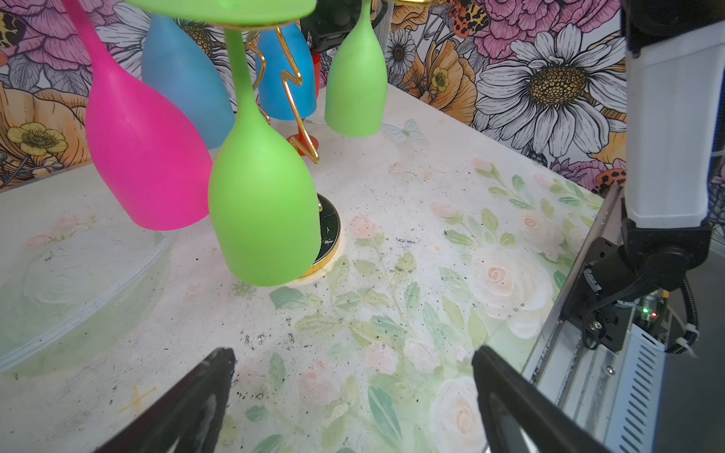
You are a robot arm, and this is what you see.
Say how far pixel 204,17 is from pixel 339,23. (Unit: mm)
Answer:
351 mm.
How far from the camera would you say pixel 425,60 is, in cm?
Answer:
76.9 cm.
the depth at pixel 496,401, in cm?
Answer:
8.2 cm.
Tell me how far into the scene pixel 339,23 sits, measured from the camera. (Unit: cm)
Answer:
37.0 cm.
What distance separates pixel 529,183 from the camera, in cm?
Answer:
54.9 cm.
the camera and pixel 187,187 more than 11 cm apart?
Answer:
Yes.
